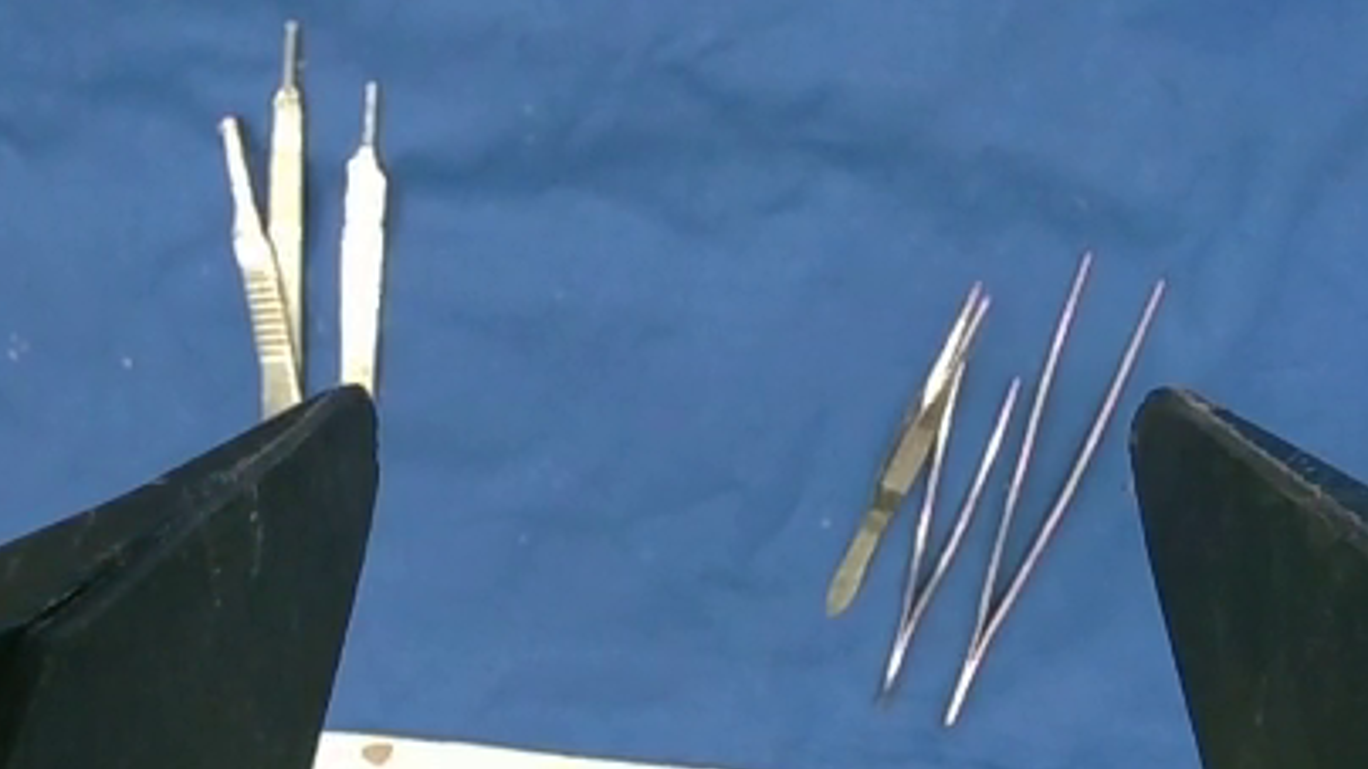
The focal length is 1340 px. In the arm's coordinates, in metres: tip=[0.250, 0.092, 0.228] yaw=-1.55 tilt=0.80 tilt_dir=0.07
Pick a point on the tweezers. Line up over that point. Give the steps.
Tweezers: at (922, 425)
Going straight down, the gripper lands at: (804, 264)
Gap right in the image ≈ 0.032 m
Gap up in the image ≈ -0.044 m
Image right, in the arm's axes = (cos(yaw), sin(yaw)) = (cos(-1.55), sin(-1.55)) = (0.021, -1.000)
Image up, in the arm's axes = (-sin(yaw), cos(yaw)) = (1.000, 0.021)
Move = gap right * image right + gap up * image up = 0.032 * (0.021, -1.000) + (-0.044) * (1.000, 0.021) = (-0.043, -0.033) m
Target = tip + move = (0.250, 0.092) + (-0.043, -0.033) = (0.207, 0.059) m
Length of the move = sqrt((-0.043)^2 + (-0.033)^2) = 0.054 m
Lined up to begin with (within 0.02 m)? 0.054 >= 0.02, so no
